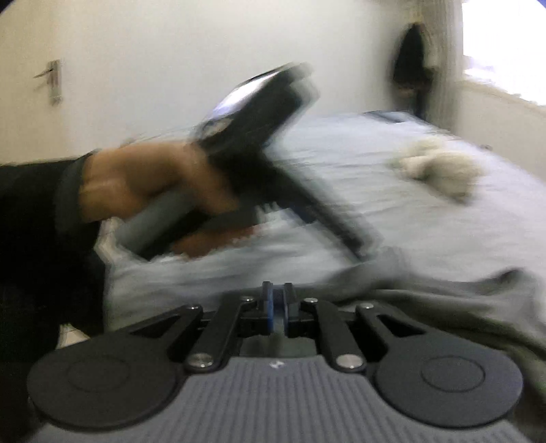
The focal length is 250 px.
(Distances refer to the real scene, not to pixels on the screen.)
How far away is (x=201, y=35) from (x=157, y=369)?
64.02 inches

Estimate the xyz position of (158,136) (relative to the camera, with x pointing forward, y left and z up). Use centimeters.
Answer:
(128.9, 67.4, 52.9)

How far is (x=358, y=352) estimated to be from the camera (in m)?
0.061

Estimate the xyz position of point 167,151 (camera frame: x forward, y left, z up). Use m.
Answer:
(0.161, 0.076, 0.053)

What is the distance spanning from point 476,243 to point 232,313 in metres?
0.454

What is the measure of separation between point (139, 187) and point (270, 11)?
5.775 ft

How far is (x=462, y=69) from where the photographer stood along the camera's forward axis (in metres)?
1.560

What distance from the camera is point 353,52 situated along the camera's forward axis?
168.4 cm

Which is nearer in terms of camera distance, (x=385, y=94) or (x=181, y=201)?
(x=181, y=201)

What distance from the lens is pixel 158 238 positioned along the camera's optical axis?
0.169 m

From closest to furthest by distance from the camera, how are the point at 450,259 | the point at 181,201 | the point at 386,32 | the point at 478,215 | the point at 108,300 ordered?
the point at 181,201
the point at 108,300
the point at 450,259
the point at 478,215
the point at 386,32

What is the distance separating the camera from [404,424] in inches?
1.34

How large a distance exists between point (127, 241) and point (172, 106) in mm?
1394

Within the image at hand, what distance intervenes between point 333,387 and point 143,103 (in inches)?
60.23

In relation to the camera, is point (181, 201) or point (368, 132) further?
point (368, 132)

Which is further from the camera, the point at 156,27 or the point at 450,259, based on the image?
the point at 156,27

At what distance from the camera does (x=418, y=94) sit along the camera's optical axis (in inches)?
75.76

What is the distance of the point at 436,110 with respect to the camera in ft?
6.049

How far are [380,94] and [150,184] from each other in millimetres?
2525

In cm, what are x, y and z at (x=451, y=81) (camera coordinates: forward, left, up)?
(161.7, -165.3, 136.5)

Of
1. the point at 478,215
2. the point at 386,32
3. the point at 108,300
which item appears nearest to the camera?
the point at 108,300

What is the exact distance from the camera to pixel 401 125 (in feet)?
4.337

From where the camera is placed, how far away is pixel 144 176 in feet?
0.546
